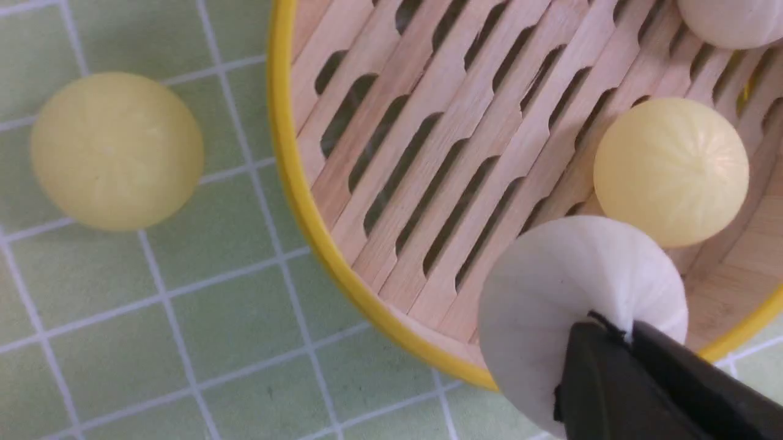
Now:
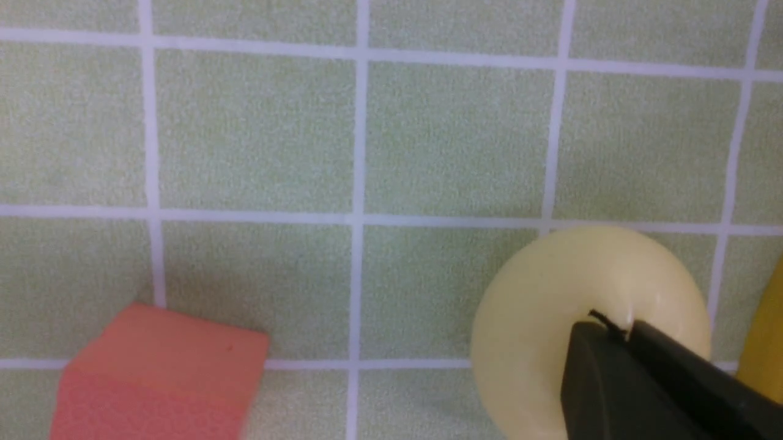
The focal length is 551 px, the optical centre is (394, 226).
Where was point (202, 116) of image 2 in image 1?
out of view
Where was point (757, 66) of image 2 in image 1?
out of view
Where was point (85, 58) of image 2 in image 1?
out of view
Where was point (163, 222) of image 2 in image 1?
out of view
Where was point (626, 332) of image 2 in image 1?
on the gripper
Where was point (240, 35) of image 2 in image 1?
out of view
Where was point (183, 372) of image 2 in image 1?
out of view
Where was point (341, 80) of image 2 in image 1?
out of view
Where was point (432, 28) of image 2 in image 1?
out of view
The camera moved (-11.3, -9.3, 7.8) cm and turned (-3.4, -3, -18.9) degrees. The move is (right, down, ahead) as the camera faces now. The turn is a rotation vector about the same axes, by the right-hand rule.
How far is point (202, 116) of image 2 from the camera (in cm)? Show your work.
Match in image 1: out of view, so can't triangulate
Depth by eye ≈ 12.8 cm
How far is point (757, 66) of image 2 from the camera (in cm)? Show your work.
Match in image 1: out of view, so can't triangulate
Depth by eye ≈ 13.6 cm
